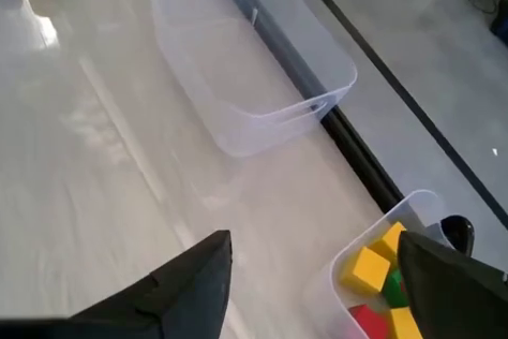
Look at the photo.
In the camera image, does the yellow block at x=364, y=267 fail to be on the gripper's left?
yes

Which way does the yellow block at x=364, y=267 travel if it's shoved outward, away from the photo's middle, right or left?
right

